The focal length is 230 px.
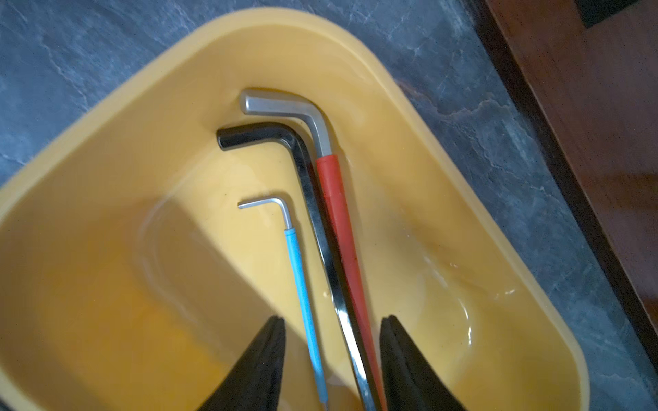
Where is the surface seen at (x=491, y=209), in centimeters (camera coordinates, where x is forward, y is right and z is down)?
(17.2, 12.2, 0.5)

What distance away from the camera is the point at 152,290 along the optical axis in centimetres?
12.6

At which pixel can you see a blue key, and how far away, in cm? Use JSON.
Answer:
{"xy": [303, 284], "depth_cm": 14.4}

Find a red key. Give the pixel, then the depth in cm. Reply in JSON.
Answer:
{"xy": [338, 220], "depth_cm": 13.9}

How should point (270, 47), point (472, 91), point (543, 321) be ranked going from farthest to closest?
point (472, 91) → point (543, 321) → point (270, 47)

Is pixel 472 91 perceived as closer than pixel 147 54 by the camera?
No

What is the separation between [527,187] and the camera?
176 millimetres

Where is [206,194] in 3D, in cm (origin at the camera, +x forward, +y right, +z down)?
(13.5, -7.1, -0.4)

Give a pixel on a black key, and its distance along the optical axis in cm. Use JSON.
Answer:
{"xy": [320, 227], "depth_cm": 13.7}

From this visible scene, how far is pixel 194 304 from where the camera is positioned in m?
0.137

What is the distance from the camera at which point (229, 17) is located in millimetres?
76

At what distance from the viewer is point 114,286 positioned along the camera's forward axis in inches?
4.27

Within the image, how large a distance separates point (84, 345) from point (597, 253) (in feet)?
1.090

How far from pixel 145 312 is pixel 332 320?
0.104 m

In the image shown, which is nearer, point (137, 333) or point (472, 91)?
point (137, 333)

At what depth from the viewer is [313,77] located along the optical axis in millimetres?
109

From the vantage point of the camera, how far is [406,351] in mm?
73

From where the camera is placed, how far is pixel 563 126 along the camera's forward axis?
0.162m

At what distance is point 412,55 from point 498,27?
5.7 centimetres

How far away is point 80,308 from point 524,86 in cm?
27.0
